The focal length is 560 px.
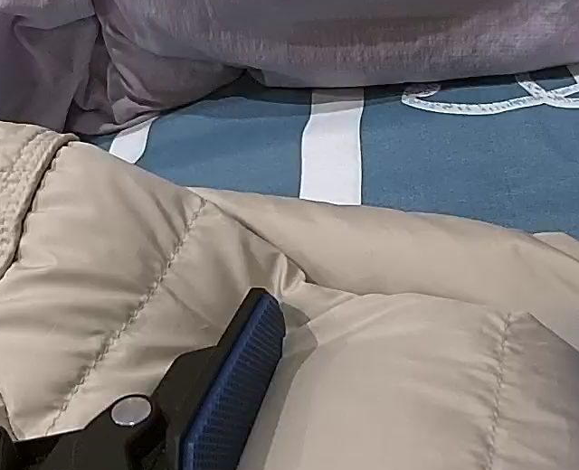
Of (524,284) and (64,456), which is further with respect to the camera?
(524,284)

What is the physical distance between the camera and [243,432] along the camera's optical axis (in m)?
0.092

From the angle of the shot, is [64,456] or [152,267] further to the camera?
[152,267]

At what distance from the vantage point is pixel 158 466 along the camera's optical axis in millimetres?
75

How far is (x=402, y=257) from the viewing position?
0.128 metres

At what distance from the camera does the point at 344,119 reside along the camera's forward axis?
265 millimetres

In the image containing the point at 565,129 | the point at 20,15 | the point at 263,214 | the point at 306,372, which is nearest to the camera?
the point at 306,372

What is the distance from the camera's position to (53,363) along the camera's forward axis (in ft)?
0.348

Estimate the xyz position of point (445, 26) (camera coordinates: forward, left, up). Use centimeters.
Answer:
(23.0, -6.7, 9.3)

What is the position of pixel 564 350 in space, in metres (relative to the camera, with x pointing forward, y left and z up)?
(0.098, -0.052, -0.024)

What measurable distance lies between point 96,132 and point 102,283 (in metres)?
0.255

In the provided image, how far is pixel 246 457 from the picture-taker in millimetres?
89

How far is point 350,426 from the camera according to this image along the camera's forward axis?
0.090m

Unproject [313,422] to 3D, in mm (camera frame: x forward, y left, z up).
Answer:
(93, -3, -32)

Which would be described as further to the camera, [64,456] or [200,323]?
[200,323]

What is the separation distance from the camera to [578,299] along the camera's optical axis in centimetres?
11.2

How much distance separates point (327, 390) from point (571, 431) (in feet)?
0.141

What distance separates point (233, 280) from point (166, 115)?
228mm

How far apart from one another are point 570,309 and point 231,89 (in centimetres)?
25.3

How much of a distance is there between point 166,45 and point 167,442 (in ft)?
0.822

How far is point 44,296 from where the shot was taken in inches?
4.36

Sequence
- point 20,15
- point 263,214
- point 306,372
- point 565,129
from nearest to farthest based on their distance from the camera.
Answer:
point 306,372
point 263,214
point 565,129
point 20,15

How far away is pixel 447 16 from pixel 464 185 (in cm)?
7.9
